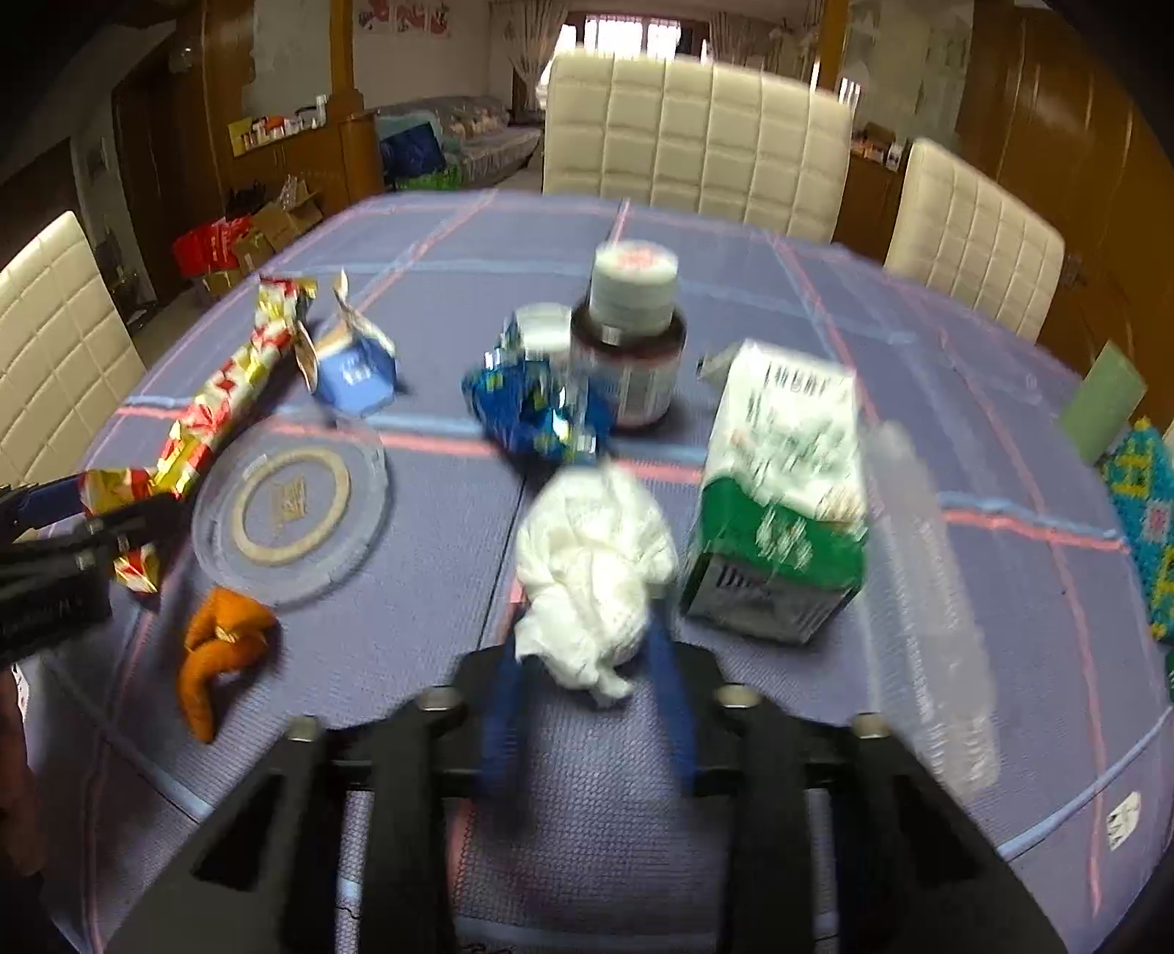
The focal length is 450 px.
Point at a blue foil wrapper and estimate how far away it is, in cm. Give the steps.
Location: (536, 409)
Endpoints: (504, 448), (568, 371)
Span in the image = sqrt((568 - 504)^2 + (448 - 371)^2) = 100 px
Actual span: about 3.5 cm
Depth = focal length * actual span / span in the image = 450 * 3.5 / 100 = 15.8 cm
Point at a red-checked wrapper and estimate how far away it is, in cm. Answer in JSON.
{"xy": [230, 392], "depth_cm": 16.7}
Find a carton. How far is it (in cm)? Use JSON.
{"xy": [776, 548], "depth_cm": 10.9}
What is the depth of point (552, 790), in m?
0.10
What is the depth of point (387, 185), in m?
1.92
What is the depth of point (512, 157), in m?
3.11
